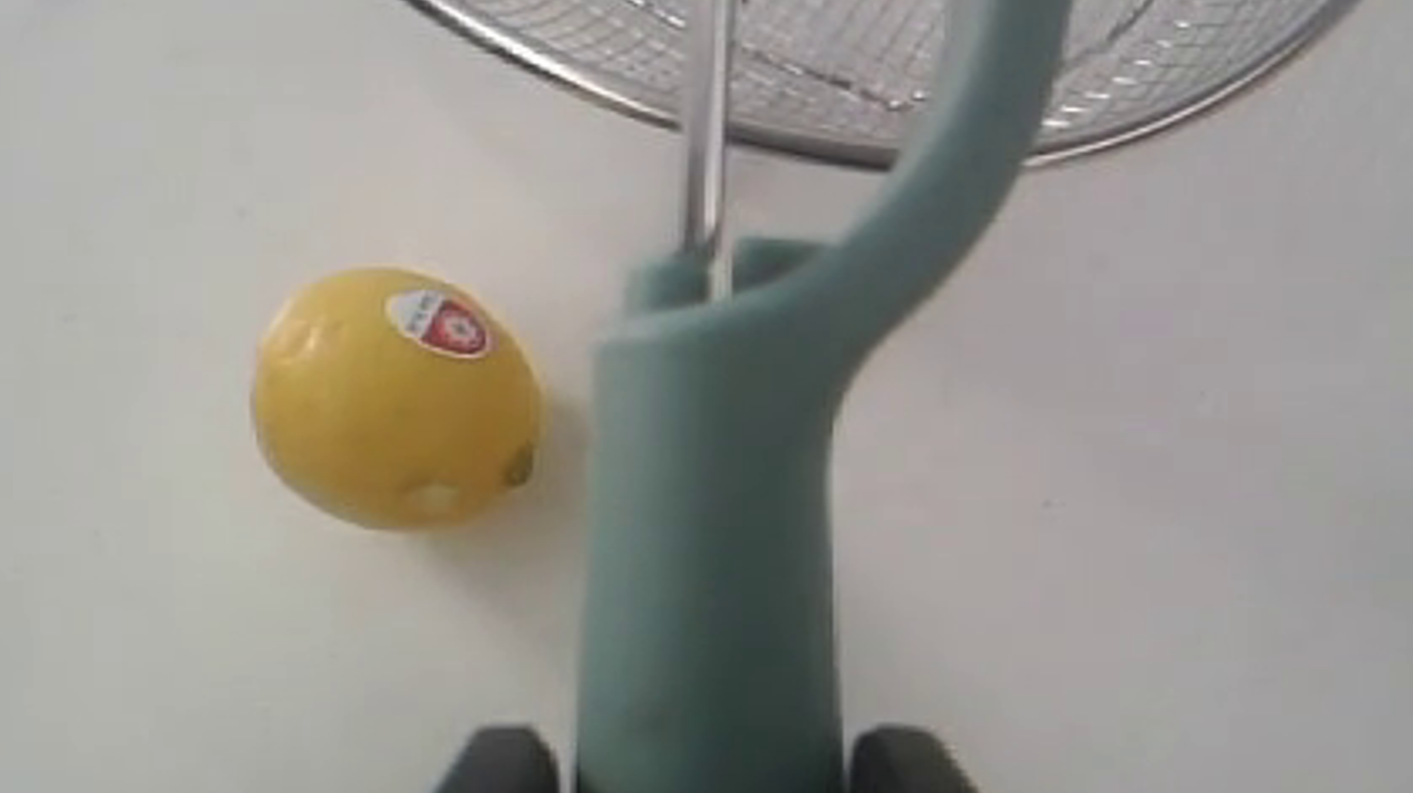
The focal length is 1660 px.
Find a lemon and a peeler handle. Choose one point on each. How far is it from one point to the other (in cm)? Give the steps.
Lemon: pixel (399, 413), depth ≈ 33.5 cm
Peeler handle: pixel (743, 693), depth ≈ 11.1 cm
Gap across the image ≈ 6.5 cm
Depth gap = 33.5 - 11.1 = 22.4 cm
Distance = sqrt(gap across the image^2 + depth gap^2) = sqrt(6.5^2 + 22.4^2) = 23.3 cm
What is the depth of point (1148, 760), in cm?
34.6
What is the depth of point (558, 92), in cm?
41.8
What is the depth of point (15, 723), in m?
0.394
